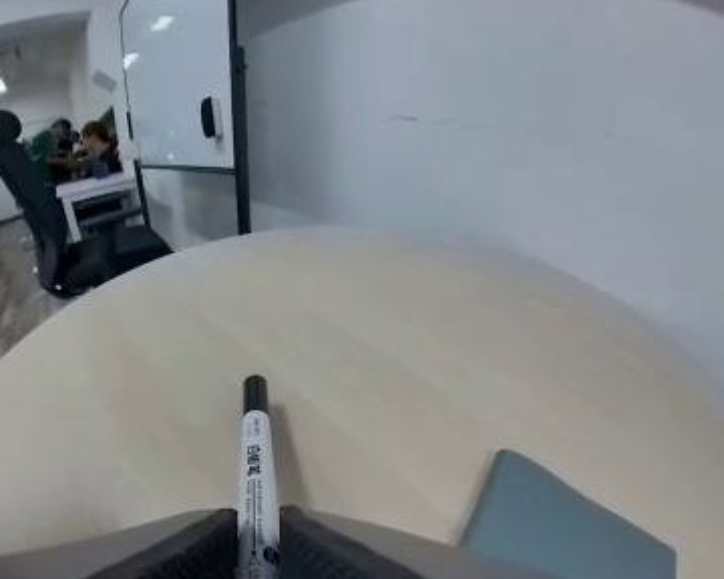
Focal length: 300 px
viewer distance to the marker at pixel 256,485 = 4 inches
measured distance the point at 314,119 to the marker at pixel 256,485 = 44 inches
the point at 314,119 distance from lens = 39 inches
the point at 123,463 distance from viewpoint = 5 inches
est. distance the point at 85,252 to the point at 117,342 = 49 inches
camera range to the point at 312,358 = 10 inches
